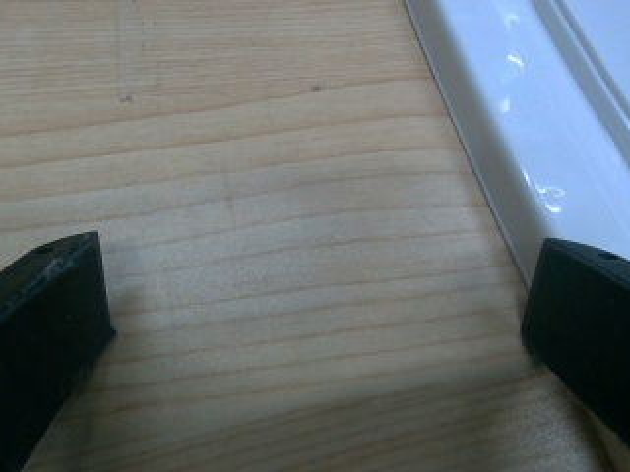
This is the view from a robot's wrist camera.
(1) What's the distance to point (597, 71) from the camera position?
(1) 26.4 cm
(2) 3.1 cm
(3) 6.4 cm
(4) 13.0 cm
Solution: 4
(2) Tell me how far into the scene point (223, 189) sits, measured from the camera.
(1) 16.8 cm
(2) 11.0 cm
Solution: 2
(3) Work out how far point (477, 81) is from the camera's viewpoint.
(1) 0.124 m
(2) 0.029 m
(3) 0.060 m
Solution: 1
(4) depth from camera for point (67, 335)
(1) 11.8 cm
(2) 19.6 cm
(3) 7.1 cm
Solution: 3
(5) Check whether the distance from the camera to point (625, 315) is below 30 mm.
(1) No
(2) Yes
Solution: 1
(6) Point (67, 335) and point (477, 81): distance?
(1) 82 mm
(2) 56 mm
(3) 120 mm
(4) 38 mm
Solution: 3
